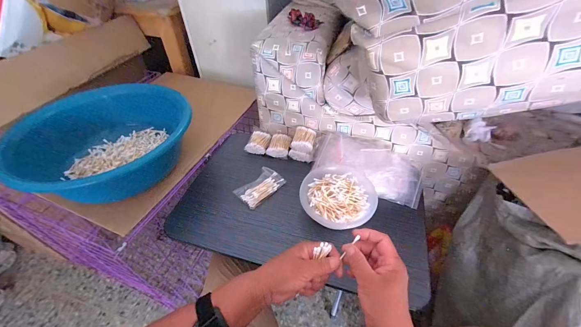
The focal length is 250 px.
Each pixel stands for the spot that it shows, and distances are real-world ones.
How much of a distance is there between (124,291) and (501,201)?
1.199m

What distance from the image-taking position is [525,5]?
0.319 metres

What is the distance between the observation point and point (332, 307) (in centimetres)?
88.2

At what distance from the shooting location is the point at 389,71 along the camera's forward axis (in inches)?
16.57

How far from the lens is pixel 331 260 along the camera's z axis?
362 mm

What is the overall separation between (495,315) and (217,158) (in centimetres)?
76.1

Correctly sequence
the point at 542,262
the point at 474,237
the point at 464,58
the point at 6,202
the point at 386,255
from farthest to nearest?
the point at 6,202
the point at 474,237
the point at 542,262
the point at 464,58
the point at 386,255

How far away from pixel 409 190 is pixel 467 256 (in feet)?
0.700

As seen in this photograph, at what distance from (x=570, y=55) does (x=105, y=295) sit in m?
1.363

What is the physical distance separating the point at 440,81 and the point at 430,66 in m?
0.033

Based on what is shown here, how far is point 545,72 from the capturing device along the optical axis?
363 mm

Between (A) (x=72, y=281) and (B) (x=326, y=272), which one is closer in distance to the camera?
(B) (x=326, y=272)

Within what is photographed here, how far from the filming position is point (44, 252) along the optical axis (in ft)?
3.353

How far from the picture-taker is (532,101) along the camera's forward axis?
404 mm

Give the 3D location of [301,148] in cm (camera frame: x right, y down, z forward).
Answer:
(3.1, -4.1, 68.6)

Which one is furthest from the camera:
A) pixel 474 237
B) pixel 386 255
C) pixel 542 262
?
pixel 474 237

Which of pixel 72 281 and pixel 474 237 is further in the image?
pixel 72 281

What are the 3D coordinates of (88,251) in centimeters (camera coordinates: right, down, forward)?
(-78.0, 33.9, 97.0)

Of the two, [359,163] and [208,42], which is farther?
[208,42]

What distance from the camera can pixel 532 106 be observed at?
0.418 metres

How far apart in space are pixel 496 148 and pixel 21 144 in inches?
44.87

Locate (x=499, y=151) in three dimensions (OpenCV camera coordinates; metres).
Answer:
(0.549, -0.032, 0.663)

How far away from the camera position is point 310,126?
0.713m
